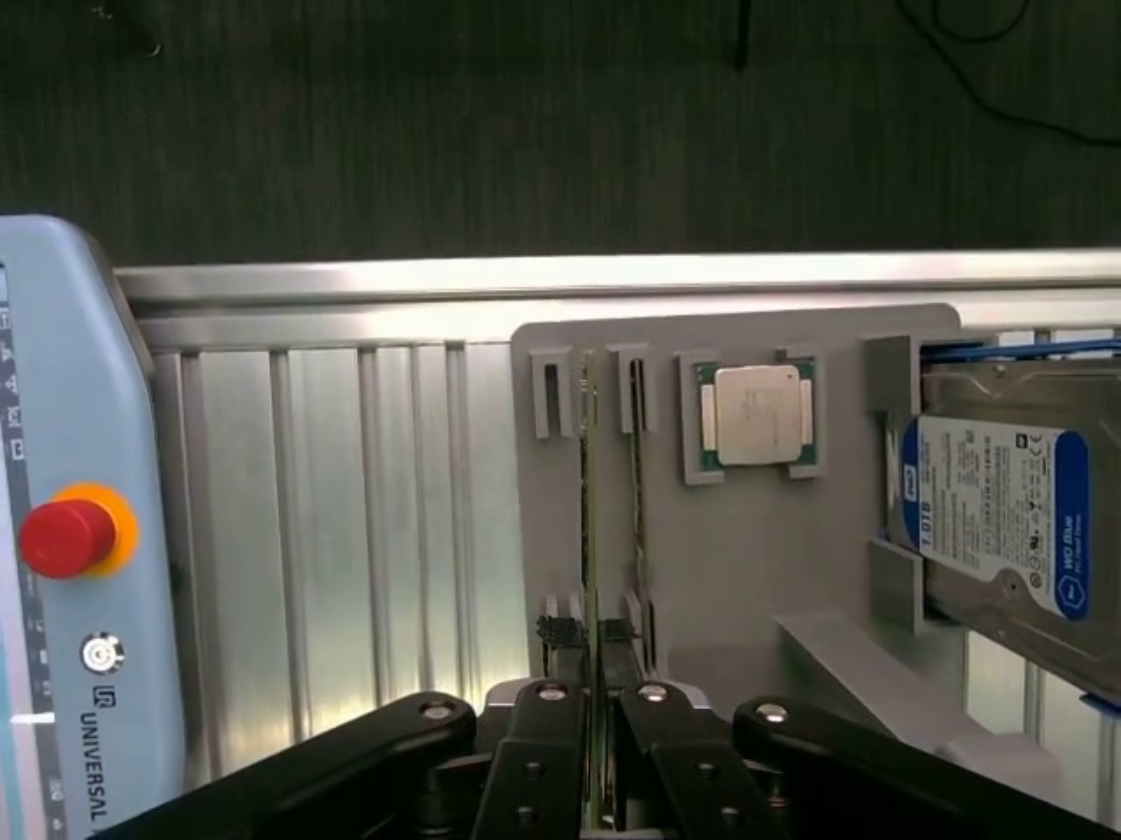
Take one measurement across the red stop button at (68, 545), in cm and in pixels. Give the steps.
Real size: about 2.9 cm
Opposite edges: (68, 499), (68, 578)
Size in the image = 578 - 499 = 79 px
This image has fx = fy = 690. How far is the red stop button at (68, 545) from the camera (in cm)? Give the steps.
Distance from the camera = focal length * real size / size in the image = 690 * 2.9 / 79 = 25.3 cm
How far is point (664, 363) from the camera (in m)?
0.308
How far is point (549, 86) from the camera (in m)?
1.127
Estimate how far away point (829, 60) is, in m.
1.152
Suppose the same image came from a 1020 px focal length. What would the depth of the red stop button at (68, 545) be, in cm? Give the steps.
Distance from the camera = focal length * real size / size in the image = 1020 * 2.9 / 79 = 37.4 cm
